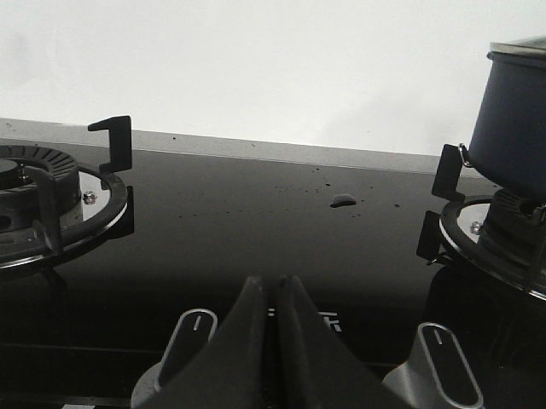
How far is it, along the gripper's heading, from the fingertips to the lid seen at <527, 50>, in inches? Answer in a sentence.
Ignoring sideways offset, the lid seen at <527, 50> is ahead of the fingertips along the approach axis by 6.8 in.
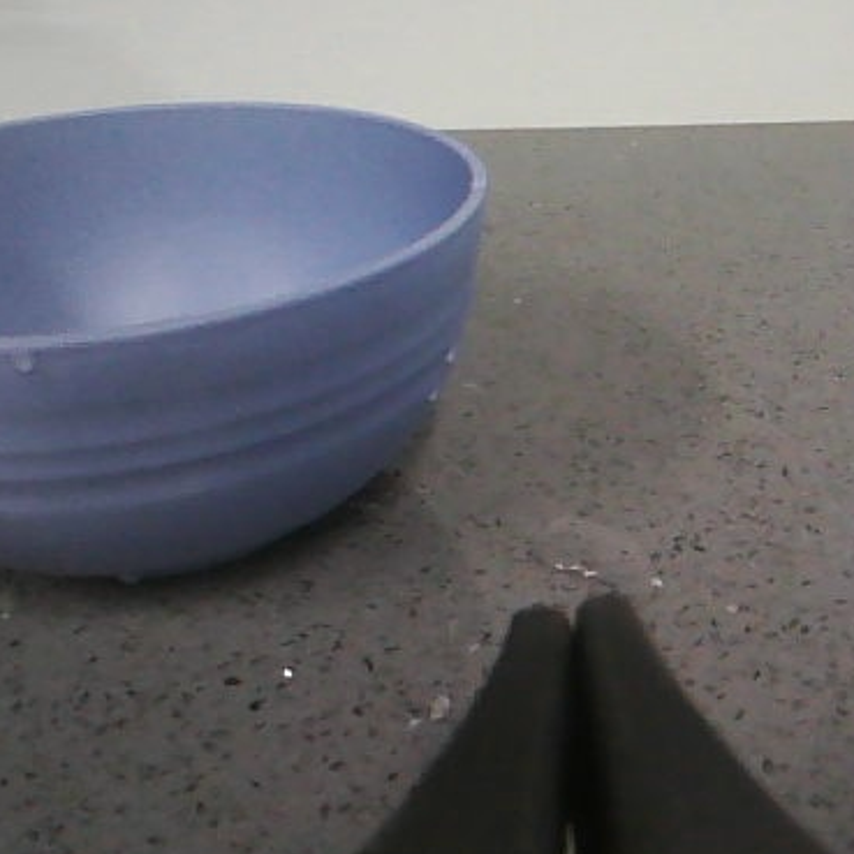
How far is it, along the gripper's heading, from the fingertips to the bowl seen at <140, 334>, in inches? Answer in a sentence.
Ignoring sideways offset, the bowl seen at <140, 334> is ahead of the fingertips along the approach axis by 2.8 in.
